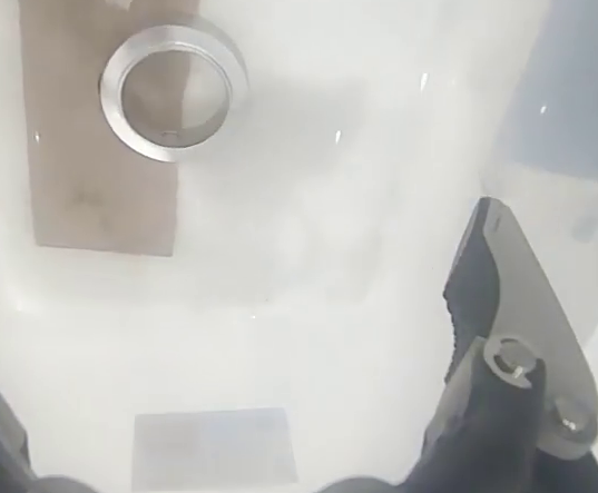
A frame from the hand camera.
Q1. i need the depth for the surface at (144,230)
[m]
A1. 0.219 m

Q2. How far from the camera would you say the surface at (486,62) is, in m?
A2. 0.191 m

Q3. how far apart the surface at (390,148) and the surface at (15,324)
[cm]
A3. 19.1 cm

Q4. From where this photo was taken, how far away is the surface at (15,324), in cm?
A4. 24.4 cm

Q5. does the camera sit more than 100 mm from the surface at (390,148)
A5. yes

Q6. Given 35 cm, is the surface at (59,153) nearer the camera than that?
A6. yes

